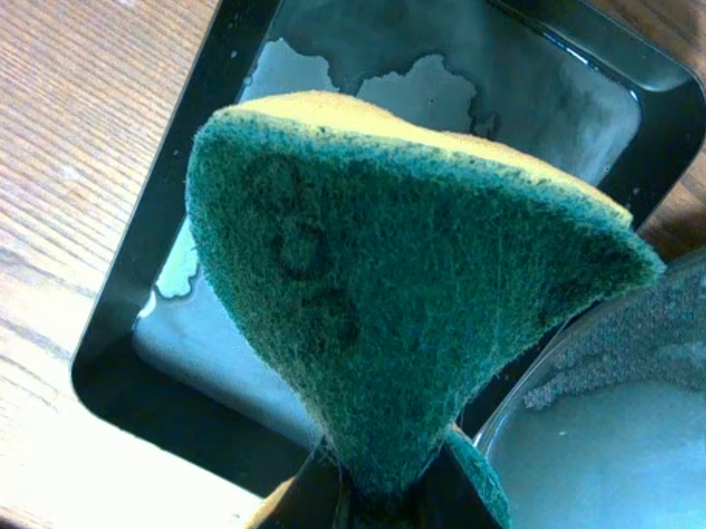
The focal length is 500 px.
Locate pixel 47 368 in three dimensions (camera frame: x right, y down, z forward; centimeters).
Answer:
(-18.1, 6.2, 30.6)

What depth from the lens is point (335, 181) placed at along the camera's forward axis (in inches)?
2.47

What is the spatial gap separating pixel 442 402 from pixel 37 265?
0.282m

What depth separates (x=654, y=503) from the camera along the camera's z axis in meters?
0.282

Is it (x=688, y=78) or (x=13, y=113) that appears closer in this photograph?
(x=688, y=78)

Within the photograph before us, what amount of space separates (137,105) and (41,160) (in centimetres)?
6.1

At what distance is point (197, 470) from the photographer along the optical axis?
318 millimetres

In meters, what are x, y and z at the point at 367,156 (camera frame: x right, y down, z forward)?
(0.002, -0.013, 0.062)

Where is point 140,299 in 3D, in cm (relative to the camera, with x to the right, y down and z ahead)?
(-11.3, 1.9, 27.4)

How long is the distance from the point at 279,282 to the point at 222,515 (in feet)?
1.026

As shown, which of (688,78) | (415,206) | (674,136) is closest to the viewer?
(415,206)

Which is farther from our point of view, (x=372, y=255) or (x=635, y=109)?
(x=635, y=109)

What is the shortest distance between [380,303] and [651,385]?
0.250m

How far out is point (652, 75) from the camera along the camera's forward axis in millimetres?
196

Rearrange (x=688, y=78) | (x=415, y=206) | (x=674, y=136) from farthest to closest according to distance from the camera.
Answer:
(x=674, y=136) > (x=688, y=78) > (x=415, y=206)

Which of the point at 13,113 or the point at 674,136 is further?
the point at 13,113

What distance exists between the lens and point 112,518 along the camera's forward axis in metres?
0.339

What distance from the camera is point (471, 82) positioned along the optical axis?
0.746 ft

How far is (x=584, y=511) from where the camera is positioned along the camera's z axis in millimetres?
291

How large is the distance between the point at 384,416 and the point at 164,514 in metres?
0.322

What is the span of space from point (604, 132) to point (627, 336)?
0.101 meters

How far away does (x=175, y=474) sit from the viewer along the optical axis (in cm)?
32.1

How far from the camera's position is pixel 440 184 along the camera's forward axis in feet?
0.203
